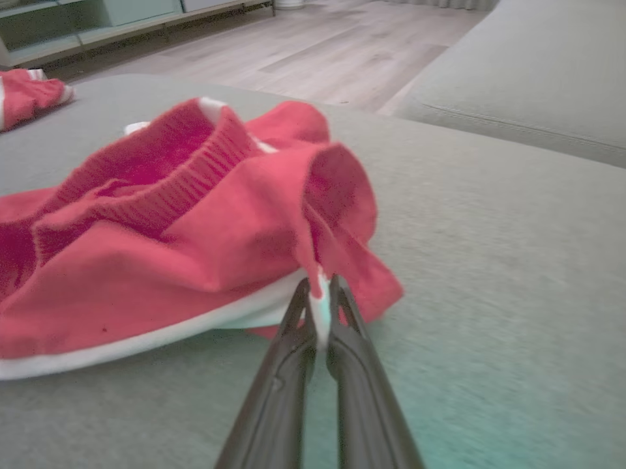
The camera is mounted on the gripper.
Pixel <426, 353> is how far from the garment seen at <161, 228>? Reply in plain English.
Pixel <426, 353> lies at a distance from the garment seen at <161, 228> of about 0.111m.

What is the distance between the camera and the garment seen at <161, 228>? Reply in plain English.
The garment seen at <161, 228> is at a depth of 0.113m.

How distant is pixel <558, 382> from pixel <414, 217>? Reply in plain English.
The 3D distance between pixel <414, 217> and pixel <558, 382> comes to 0.103m.

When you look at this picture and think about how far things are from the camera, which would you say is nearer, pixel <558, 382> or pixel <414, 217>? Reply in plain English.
Between pixel <558, 382> and pixel <414, 217>, the lens is nearest to pixel <558, 382>.

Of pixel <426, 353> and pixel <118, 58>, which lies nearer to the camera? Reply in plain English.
Looking at pixel <426, 353> and pixel <118, 58>, the camera sits closer to pixel <426, 353>.

